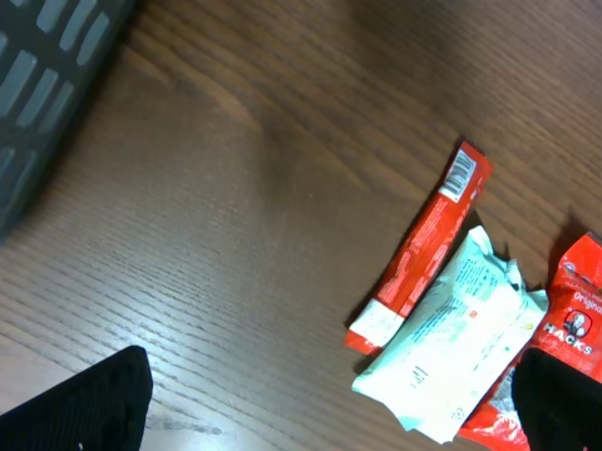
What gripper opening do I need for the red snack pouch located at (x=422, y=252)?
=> 2.8 centimetres
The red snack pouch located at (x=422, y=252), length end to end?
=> 15.5 centimetres
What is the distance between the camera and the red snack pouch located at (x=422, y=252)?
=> 26.8 centimetres
